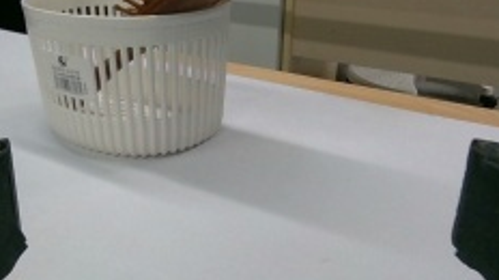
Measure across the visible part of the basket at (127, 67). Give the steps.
Physical size ≈ 14.2 cm
Edges: (34, 62), (229, 20)
Size in pixels = √((229 − 34)² + (62 − 20)²) = 199 px
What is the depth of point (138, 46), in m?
0.29
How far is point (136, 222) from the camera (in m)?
0.26
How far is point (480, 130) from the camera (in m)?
0.36
